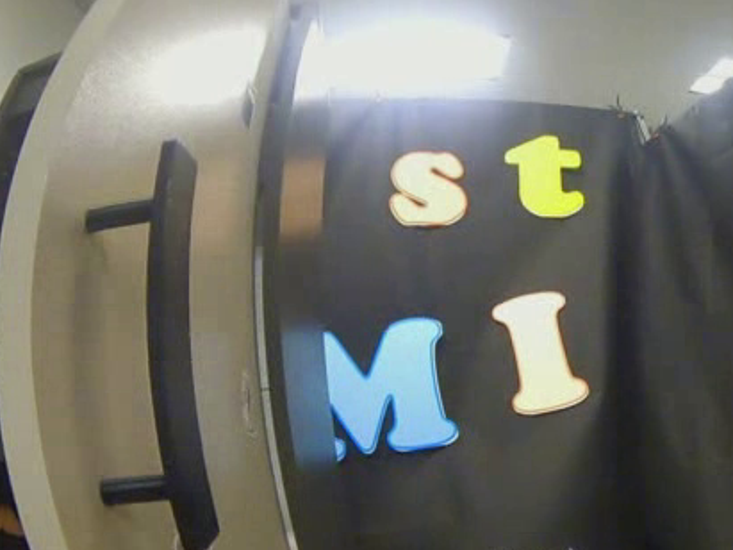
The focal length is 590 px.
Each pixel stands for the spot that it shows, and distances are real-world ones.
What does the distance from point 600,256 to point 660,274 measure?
0.168 m

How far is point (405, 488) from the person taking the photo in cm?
103.7

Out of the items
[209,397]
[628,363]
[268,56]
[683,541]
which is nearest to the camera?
[209,397]

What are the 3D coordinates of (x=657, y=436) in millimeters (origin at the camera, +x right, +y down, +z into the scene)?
(570, 359, 983)

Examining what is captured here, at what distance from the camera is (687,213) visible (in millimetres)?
1115

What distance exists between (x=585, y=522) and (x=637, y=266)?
0.664m

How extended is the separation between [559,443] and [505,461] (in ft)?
0.393

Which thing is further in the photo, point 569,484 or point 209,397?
point 569,484

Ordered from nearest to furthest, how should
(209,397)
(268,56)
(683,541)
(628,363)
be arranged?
(209,397) → (268,56) → (683,541) → (628,363)

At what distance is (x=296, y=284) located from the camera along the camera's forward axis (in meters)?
0.536

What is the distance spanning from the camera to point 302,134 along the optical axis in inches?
22.35

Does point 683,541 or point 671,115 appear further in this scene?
point 671,115

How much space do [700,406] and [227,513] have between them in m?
0.967

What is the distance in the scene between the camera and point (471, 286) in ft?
4.061

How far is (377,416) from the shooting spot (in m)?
1.104

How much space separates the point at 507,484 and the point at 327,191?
2.825ft

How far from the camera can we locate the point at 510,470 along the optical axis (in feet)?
3.397

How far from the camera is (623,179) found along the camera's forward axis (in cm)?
138.3

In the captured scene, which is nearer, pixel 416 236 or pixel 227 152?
pixel 227 152

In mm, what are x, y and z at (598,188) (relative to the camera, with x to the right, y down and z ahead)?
(563, -266, 1371)

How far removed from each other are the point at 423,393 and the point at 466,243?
40.2 cm

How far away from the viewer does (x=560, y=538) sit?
964mm

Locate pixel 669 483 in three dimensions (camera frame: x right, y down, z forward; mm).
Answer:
(571, 450, 915)
